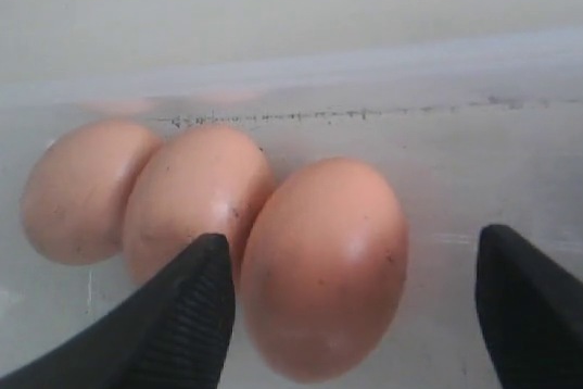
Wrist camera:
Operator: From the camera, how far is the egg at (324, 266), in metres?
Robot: 0.121m.
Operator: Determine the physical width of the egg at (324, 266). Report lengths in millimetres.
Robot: My estimate is 39mm.
